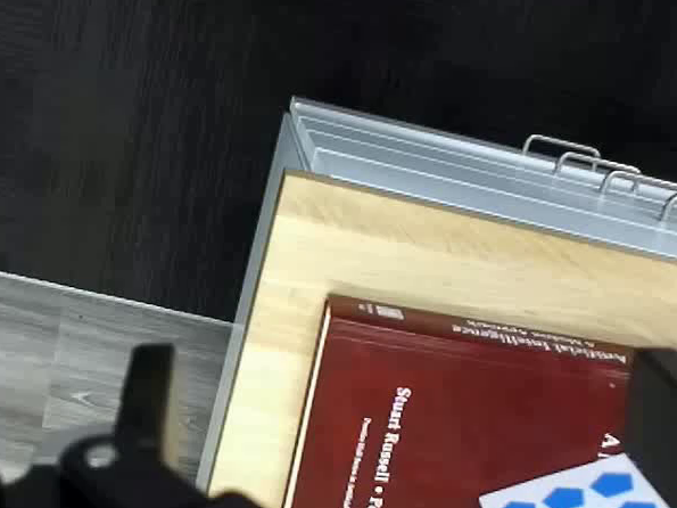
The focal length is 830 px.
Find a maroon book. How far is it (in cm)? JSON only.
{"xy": [462, 406], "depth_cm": 49.4}
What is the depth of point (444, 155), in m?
0.917
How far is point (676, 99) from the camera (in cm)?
132.6
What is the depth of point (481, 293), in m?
0.513
